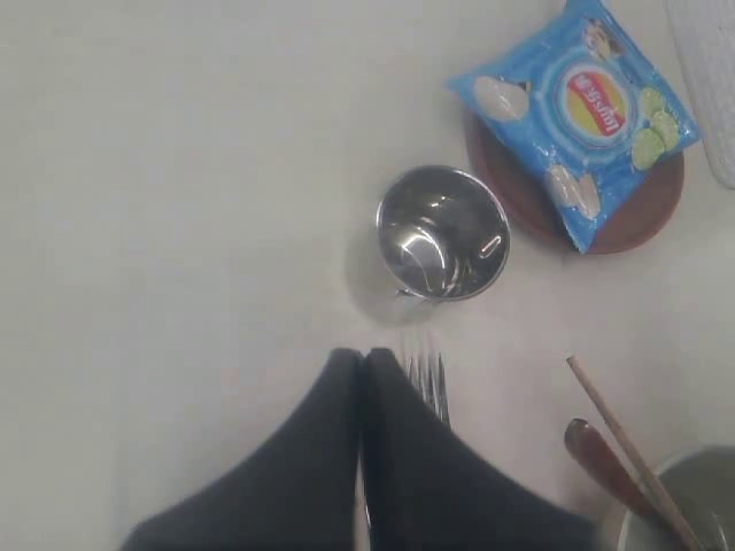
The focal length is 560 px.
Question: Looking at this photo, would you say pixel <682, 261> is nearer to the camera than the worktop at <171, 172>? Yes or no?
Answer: no

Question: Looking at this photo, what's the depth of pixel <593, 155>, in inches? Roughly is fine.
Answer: About 14 in.

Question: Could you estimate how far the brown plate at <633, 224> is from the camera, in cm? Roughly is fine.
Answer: The brown plate at <633, 224> sits about 37 cm away.

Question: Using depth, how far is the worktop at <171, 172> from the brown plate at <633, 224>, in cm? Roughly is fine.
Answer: Somewhere around 29 cm.

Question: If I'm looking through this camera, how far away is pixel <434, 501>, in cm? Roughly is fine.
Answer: Looks like 6 cm.

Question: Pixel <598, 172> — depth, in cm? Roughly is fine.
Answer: Roughly 36 cm from the viewpoint.

